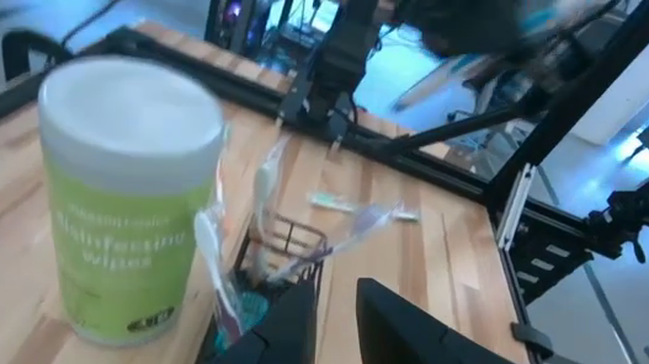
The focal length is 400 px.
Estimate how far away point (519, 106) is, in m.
0.611
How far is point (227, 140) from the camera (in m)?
0.612
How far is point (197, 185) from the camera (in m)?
0.249
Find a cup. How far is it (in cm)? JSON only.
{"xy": [129, 209], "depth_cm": 23.4}
